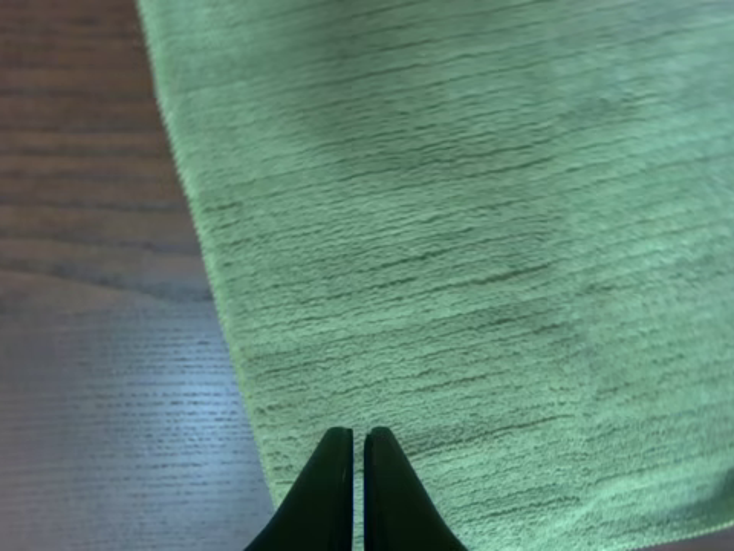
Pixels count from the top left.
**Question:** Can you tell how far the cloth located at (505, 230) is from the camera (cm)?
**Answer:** About 21.4cm from the camera.

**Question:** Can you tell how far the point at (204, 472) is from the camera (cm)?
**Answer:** About 22.1cm from the camera.

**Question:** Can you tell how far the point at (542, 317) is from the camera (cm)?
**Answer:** About 22.5cm from the camera.

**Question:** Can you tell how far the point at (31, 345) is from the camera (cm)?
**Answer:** About 19.9cm from the camera.

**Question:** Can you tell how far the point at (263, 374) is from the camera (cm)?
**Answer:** About 21.4cm from the camera.

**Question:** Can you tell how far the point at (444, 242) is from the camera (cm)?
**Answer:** About 21.2cm from the camera.

